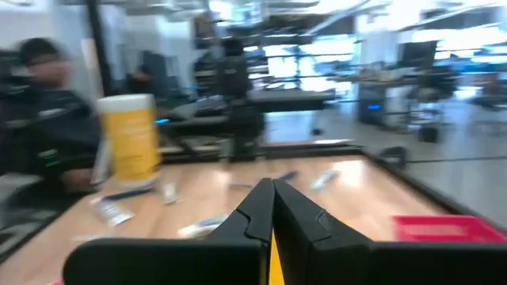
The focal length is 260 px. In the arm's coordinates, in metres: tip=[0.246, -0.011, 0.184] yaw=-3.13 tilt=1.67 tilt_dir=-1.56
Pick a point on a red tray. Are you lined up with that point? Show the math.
Red tray: pixel (426, 229)
Spot straight below the gripper: below the picture
Error right in the picture ≈ 0.222 m
Error up in the picture ≈ 0.204 m
Picture right, in the arm's axes = (cos(yaw), sin(yaw)) = (cos(-3.13), sin(-3.13)) = (-1.000, -0.012)
Picture up, in the arm's axes = (-sin(yaw), cos(yaw)) = (0.012, -1.000)
Move = error right * picture right + error up * picture up = 0.222 * (-1.000, -0.012) + 0.204 * (0.012, -1.000) = (-0.220, -0.207) m
Target = tip + move = (0.246, -0.011) + (-0.220, -0.207) = (0.026, -0.218) m
Distance to move = sqrt((-0.220)^2 + (-0.207)^2) = 0.302 m
Lined up (within 0.02 m)? 0.302 >= 0.02, so no
